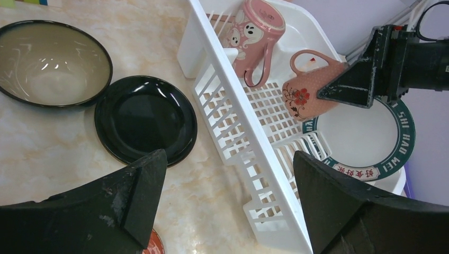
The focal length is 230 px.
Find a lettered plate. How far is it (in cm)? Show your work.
Location: (370, 134)
Edge pixels: (325, 159), (411, 116)
Span in the image = √((411 - 325)² + (159 - 116)²) = 96 px
Physical span ≈ 17.3 cm
Depth = focal length × physical span / span in the image = 230 × 17.3 / 96 = 41.4 cm
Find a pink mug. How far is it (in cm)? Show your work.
Location: (256, 32)
Edge pixels: (227, 33), (273, 49)
Span in the image = √((273 - 227)² + (49 - 33)²) = 49 px
Physical span ≈ 8.5 cm
Depth = focal length × physical span / span in the image = 230 × 8.5 / 49 = 39.9 cm
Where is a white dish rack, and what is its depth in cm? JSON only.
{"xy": [254, 130], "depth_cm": 27.5}
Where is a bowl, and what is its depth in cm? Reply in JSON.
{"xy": [56, 63], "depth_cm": 30.8}
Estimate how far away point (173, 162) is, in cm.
33.9
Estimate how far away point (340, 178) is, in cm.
9.5
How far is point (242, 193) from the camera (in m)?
0.399
